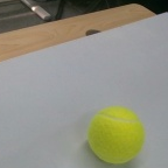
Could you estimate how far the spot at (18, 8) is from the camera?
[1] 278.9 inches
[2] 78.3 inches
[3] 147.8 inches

[2]

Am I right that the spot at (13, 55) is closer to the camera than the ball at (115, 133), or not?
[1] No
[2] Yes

[1]

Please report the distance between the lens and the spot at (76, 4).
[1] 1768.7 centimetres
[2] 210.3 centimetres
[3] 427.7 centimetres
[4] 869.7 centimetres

[2]

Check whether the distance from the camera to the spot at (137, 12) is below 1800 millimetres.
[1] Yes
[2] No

[1]

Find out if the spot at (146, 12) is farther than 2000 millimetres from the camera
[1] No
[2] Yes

[1]

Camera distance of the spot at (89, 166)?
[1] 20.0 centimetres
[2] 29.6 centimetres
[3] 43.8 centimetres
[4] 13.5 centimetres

[2]

